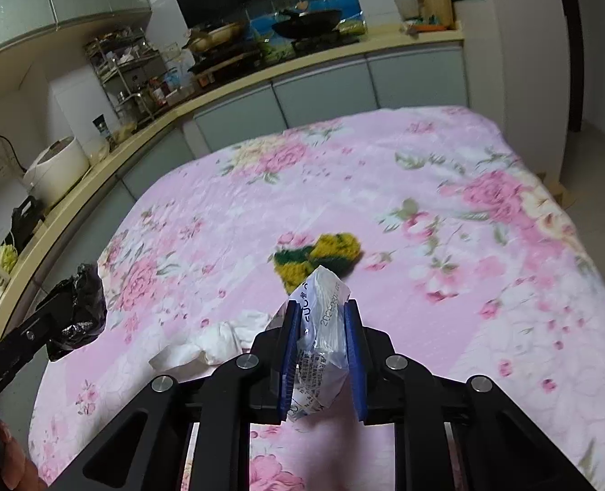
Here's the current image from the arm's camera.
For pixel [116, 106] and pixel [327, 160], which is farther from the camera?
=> My answer is pixel [116, 106].
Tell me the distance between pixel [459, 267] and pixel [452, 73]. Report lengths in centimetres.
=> The distance is about 101.3 centimetres.
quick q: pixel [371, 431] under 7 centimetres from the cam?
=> Nope.
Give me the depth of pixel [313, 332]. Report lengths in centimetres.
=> Estimated at 11.0 centimetres.
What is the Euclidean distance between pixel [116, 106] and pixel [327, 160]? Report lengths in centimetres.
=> Straight line: 136.8 centimetres.
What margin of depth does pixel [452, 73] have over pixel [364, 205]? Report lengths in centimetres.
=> 52.8 centimetres behind.
